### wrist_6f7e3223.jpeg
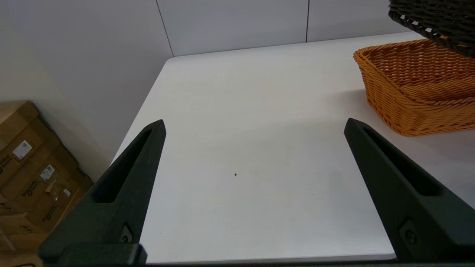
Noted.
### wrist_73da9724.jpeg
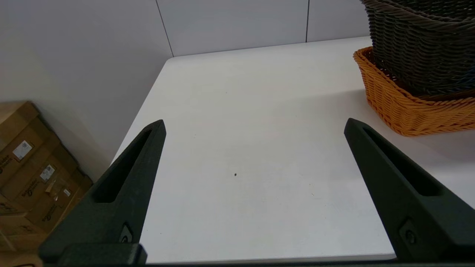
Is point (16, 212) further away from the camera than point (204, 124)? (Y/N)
Y
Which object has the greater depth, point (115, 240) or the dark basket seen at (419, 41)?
The dark basket seen at (419, 41)
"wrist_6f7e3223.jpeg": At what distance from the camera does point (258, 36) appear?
671 mm
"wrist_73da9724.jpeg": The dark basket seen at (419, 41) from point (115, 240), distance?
387 mm
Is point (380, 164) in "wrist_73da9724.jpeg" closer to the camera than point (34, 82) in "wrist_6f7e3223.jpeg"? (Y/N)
Y
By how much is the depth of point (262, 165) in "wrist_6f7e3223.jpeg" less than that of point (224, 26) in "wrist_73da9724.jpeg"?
277 mm
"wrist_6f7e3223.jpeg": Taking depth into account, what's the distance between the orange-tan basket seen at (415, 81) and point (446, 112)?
201 mm
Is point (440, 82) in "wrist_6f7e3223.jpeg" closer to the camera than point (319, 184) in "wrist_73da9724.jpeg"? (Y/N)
N
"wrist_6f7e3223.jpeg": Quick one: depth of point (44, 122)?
911 mm
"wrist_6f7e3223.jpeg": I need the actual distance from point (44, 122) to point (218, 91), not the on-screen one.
798 mm
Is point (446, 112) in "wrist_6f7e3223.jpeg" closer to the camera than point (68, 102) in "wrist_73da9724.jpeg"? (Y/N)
Y
